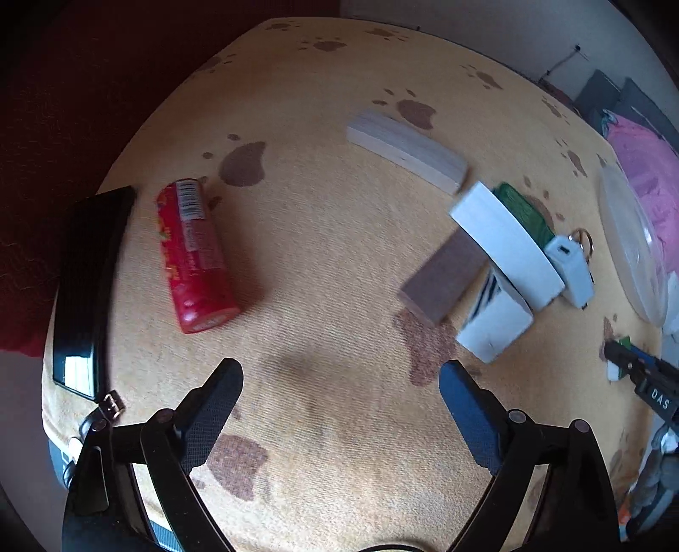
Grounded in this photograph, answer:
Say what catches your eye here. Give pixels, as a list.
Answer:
- black strap (90, 423)

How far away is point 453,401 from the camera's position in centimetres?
9.5

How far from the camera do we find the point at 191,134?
0.183 m

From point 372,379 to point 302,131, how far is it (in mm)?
192

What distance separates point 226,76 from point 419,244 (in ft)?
0.964

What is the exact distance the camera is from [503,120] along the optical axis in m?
0.220

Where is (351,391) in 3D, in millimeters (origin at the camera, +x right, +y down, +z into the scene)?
(6, 58, 140)

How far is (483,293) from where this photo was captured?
15.2 cm

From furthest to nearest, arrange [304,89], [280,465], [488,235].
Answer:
[304,89]
[488,235]
[280,465]

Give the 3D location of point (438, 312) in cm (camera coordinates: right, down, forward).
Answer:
(5.8, 1.4, 14.8)

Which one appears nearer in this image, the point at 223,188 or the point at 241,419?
the point at 241,419

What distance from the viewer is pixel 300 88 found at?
0.205m

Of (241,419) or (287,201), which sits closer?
(241,419)

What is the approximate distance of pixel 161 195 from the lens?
0.132 meters

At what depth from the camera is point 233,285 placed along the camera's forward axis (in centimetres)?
15.1

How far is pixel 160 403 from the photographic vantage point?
0.413ft

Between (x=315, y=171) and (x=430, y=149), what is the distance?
89 mm

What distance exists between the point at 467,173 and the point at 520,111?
209 mm
